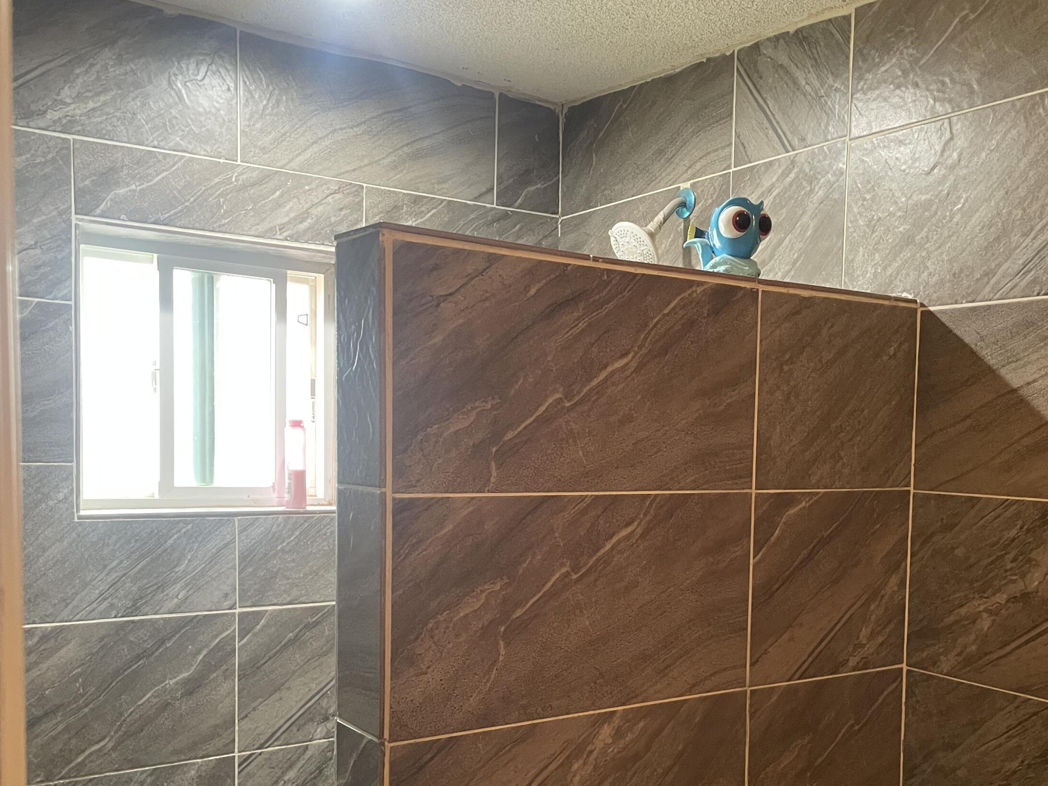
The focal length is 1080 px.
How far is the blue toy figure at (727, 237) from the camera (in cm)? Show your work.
Opposite edges: (688, 236), (768, 235)
Physical size ~ 12.5 cm
Size in pixels = sqrt((768 - 688)**2 + (236 - 235)**2) = 80 px
Distance from the camera = focal length * physical size / size in pixels = 1080 * 12.5 / 80 = 168.8 cm
